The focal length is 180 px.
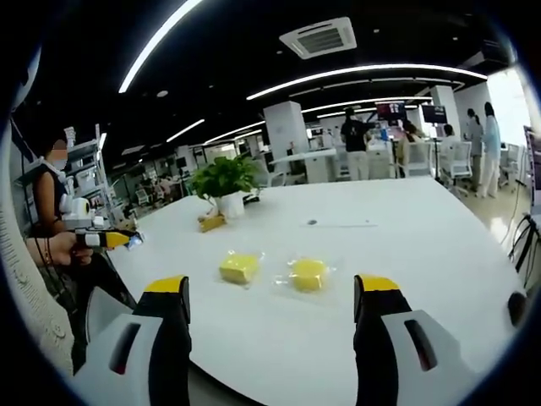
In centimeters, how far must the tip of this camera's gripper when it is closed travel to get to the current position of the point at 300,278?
26.4

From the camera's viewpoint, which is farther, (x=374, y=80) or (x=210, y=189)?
(x=374, y=80)

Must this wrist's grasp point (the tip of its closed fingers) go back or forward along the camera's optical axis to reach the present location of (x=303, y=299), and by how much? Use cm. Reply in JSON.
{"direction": "forward", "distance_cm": 20.7}

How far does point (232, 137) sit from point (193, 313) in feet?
19.218

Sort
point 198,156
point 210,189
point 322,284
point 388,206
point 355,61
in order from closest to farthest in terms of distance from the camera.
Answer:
point 322,284 < point 388,206 < point 210,189 < point 355,61 < point 198,156

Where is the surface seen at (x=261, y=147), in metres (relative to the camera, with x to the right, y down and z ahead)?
(-0.337, -1.732, 5.771)

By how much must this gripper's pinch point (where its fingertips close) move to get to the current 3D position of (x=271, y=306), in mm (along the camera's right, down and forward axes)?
(-11, 173, 205)

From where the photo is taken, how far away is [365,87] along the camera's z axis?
450.4 centimetres

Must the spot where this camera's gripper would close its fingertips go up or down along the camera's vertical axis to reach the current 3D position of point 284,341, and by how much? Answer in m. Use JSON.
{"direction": "down", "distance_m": 0.195}

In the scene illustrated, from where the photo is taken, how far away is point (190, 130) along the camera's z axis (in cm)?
537.2

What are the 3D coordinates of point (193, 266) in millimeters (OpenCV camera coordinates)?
(-269, 227, 538)

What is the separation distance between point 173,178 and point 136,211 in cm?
171.4

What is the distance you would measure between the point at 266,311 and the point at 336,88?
6.171m

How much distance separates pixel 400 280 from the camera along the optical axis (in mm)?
287

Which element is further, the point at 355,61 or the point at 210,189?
the point at 355,61

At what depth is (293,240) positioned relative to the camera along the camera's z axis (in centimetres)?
58.3

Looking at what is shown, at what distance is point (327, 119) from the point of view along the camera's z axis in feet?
18.808

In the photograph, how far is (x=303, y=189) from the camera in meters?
1.154

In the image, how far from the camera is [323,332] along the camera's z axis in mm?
241

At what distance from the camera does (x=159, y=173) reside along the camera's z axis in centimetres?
538.7

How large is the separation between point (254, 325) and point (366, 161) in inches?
114.12

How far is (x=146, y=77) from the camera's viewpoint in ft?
5.924

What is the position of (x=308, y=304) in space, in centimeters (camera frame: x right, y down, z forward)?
(7.6, 21.6, 31.5)

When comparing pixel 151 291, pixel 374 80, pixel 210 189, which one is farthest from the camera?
pixel 374 80

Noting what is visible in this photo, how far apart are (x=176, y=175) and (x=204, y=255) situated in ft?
19.404

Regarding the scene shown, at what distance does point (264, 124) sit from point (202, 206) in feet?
16.747

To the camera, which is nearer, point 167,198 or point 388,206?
point 388,206
